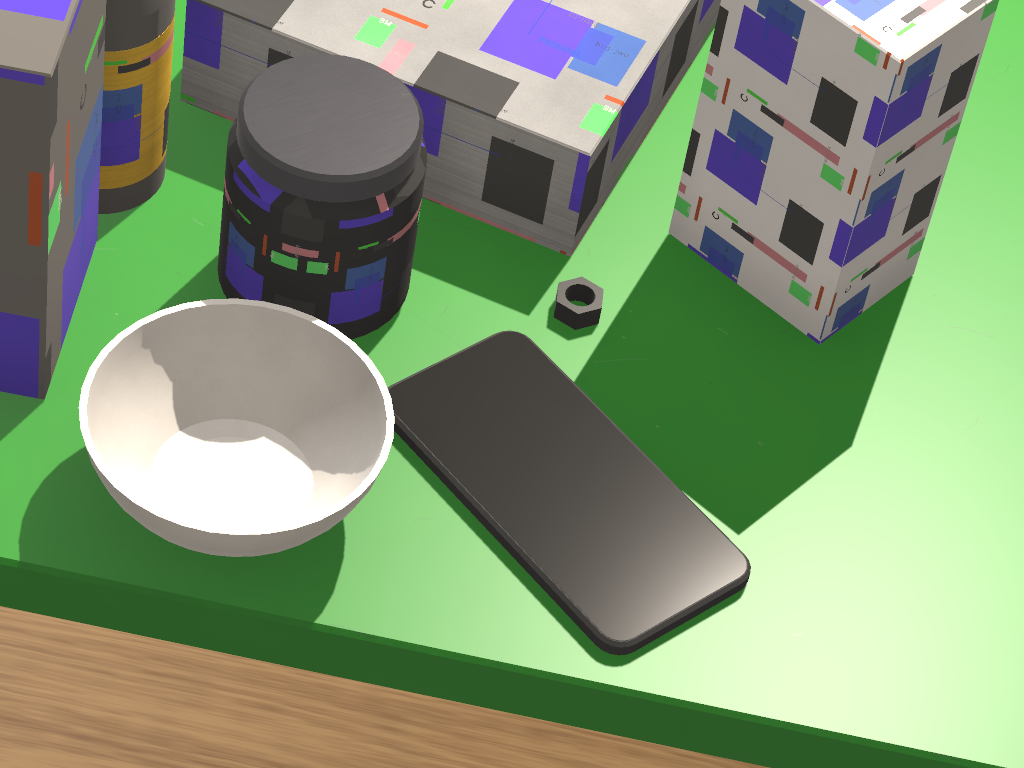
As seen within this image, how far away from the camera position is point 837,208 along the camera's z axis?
4.225 ft

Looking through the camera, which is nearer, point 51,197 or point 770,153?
point 51,197

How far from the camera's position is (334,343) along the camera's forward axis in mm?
1249

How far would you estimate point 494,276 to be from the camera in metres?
1.343

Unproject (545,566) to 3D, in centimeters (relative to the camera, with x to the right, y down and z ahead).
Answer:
(1.3, 7.1, 122.9)

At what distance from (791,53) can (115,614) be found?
0.348 meters

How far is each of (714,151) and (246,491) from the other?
0.250 m

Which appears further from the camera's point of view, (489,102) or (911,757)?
(489,102)

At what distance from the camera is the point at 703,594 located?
1230 mm

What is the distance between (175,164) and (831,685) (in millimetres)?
372

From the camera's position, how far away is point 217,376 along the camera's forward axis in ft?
4.145

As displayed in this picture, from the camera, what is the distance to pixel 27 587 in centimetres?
121.8

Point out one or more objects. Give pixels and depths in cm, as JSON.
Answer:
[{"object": "bowl", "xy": [235, 425], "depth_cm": 126.3}, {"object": "jar", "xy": [323, 191], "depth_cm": 123.7}]

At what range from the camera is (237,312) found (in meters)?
1.254

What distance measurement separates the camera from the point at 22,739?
1.921m

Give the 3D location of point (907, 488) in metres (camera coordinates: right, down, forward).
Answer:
(0.162, 0.043, 1.291)

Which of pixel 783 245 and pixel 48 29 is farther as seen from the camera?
pixel 783 245

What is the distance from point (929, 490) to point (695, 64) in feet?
0.862
